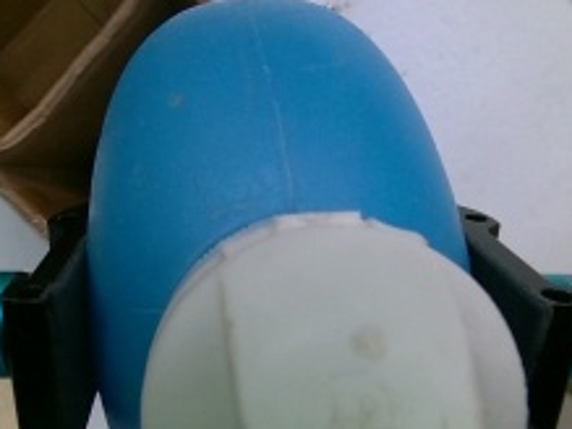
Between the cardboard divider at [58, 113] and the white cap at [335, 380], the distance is 7 inches.
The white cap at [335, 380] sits 2 inches from the camera.
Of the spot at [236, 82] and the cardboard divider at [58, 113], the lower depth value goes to the spot at [236, 82].
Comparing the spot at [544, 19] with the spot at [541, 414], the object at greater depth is the spot at [544, 19].
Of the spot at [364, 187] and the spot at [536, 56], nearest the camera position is the spot at [364, 187].
